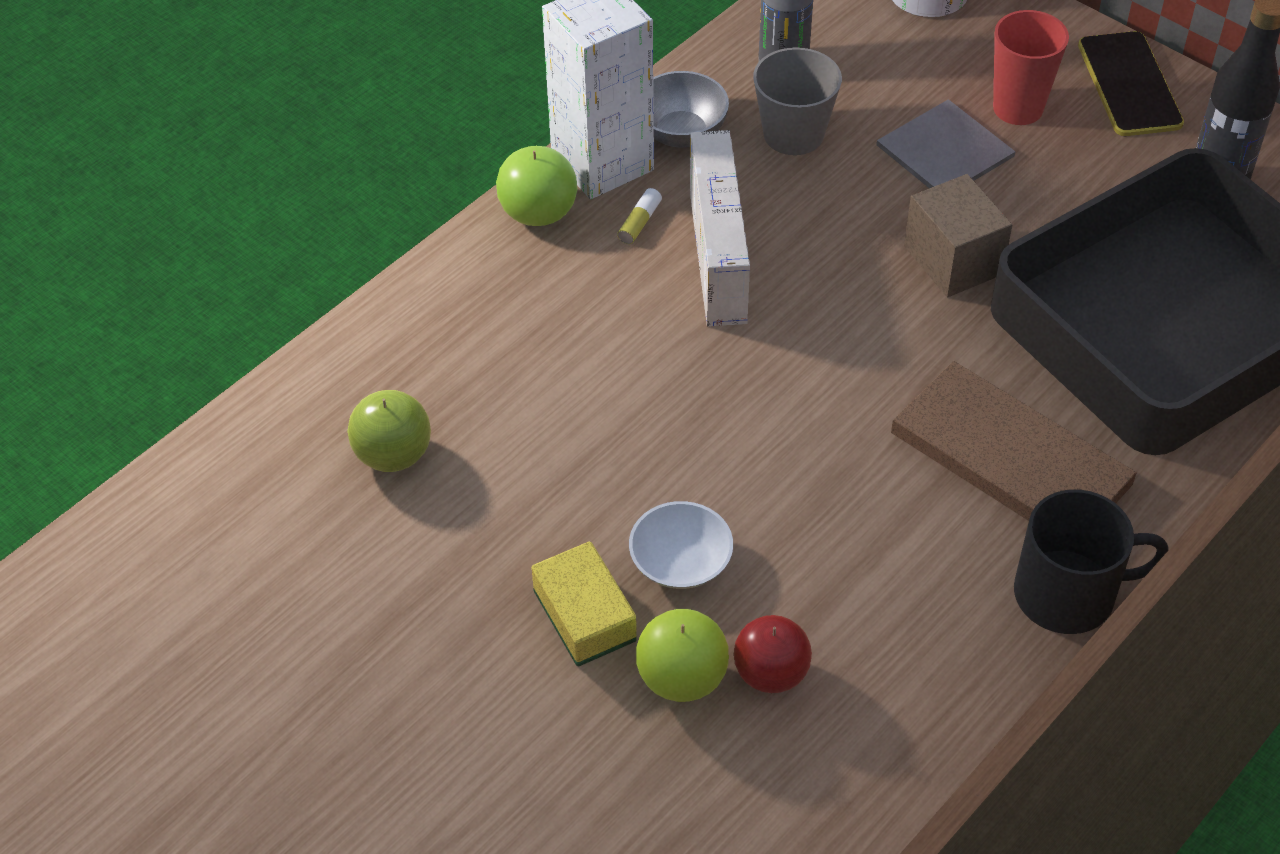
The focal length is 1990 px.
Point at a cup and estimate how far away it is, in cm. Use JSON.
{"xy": [1026, 64], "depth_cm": 198.9}
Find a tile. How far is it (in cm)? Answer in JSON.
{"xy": [945, 146], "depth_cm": 203.7}
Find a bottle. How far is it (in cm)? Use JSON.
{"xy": [1245, 93], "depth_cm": 187.7}
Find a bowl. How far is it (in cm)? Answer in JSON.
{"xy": [686, 106], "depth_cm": 207.8}
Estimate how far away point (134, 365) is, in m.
3.10
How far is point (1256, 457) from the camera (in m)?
1.63
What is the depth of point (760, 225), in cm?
198.0
